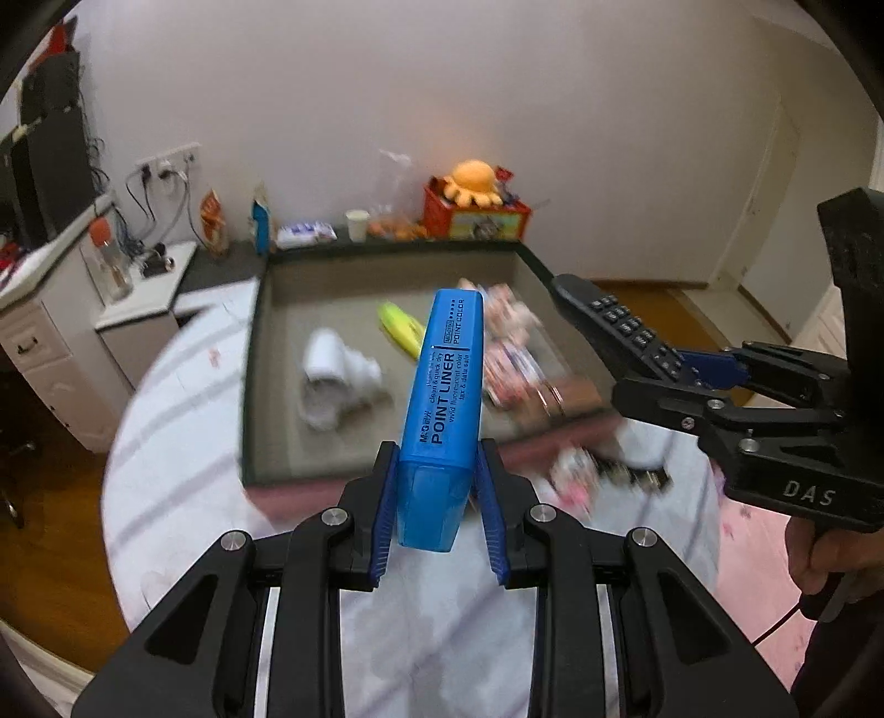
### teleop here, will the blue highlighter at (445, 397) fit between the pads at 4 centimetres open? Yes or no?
yes

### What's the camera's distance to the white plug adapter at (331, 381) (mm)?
219 millimetres

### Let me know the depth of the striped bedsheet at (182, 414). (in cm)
22.2 centimetres

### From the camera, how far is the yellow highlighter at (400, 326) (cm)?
29.6 centimetres

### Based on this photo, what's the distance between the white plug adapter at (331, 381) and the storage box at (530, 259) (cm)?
25.1 centimetres

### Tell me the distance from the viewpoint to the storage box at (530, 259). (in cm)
35.1 centimetres

